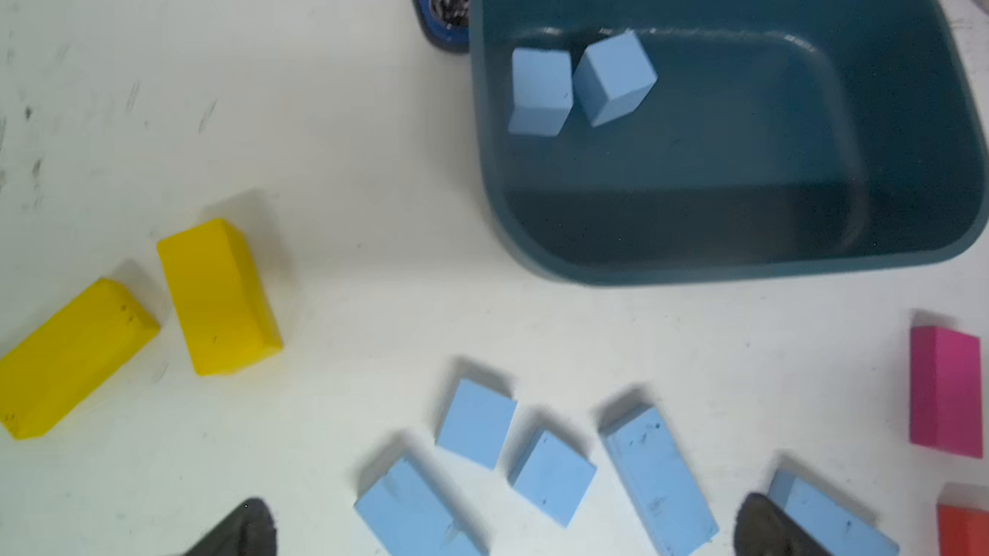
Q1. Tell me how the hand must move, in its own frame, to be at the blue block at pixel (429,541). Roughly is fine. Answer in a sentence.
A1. Getting the fingertips onto the blue block at pixel (429,541) requires moving 3 centimetres to the left, 11 centimetres down and 7 centimetres forward.

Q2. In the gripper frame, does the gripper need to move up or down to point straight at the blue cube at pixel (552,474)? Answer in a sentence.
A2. In the gripper frame, pointing straight at the blue cube at pixel (552,474) requires the gripper to move down.

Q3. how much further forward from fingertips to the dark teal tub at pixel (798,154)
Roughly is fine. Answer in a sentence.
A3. The approach-axis offset between the TCP and the dark teal tub is 22 centimetres.

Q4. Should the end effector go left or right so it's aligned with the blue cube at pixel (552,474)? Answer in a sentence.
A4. Measured against the claw, the blue cube at pixel (552,474) lies right.

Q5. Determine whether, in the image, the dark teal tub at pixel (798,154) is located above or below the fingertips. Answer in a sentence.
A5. The dark teal tub at pixel (798,154) appears above the fingertips in the image.

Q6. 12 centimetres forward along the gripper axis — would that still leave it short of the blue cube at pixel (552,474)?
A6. No

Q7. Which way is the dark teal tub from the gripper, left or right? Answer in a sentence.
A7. Horizontally, the dark teal tub is offset from the gripper to the right.

